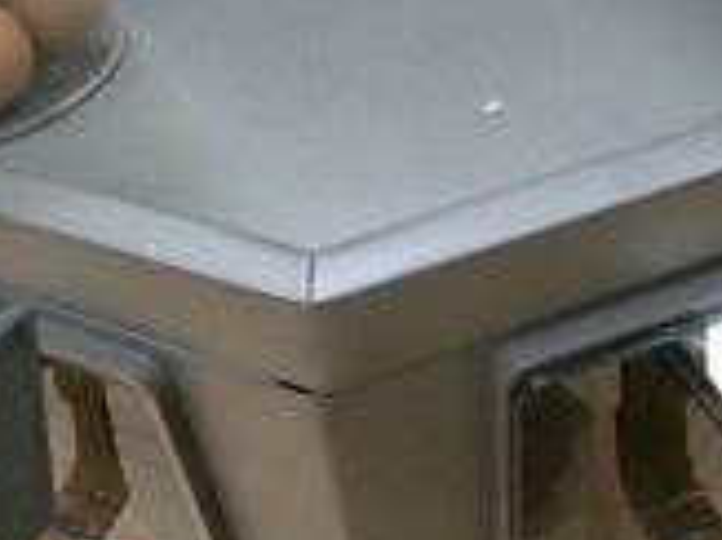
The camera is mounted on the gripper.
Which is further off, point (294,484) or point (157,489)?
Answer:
point (157,489)
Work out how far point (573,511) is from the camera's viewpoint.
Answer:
18.0 cm
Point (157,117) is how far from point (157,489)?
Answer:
7.4 cm
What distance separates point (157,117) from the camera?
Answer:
19.0 cm
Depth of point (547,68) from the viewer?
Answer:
19.0 cm
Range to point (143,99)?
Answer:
19.6 cm
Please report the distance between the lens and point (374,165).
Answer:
17.4 cm
